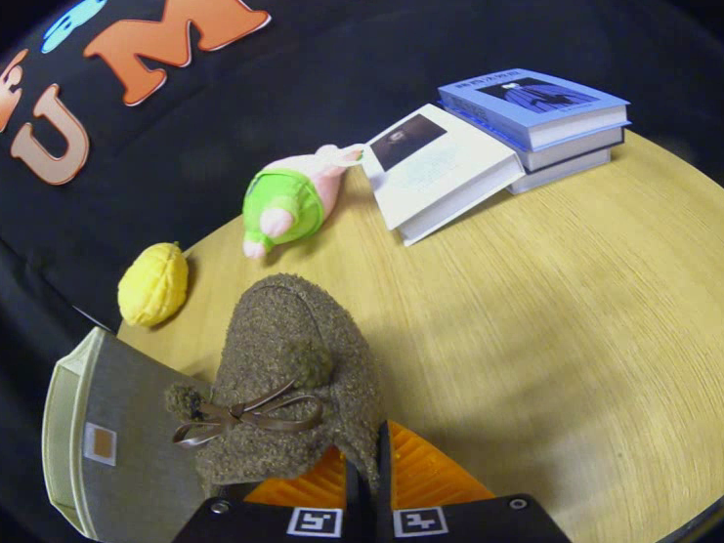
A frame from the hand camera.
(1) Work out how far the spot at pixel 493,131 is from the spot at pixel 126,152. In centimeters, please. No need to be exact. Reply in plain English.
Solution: The distance from the spot at pixel 493,131 to the spot at pixel 126,152 is 75 cm.
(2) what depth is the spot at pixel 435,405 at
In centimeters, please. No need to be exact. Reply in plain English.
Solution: The camera is separated from the spot at pixel 435,405 by 22 cm.
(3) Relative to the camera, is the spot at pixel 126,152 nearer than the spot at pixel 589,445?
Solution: No
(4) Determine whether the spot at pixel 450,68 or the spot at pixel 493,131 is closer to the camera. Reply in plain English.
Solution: Of the spot at pixel 450,68 and the spot at pixel 493,131, the camera is closer to the spot at pixel 493,131.
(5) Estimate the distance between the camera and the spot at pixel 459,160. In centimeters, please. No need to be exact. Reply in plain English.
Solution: From the lens, the spot at pixel 459,160 is about 33 cm away.
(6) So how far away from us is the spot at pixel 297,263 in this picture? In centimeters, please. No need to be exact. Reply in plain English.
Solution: The distance between the lens and the spot at pixel 297,263 is 43 cm.
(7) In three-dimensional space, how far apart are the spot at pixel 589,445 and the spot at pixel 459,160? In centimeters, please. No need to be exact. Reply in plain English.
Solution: A string stretched from the spot at pixel 589,445 to the spot at pixel 459,160 would measure 33 cm.
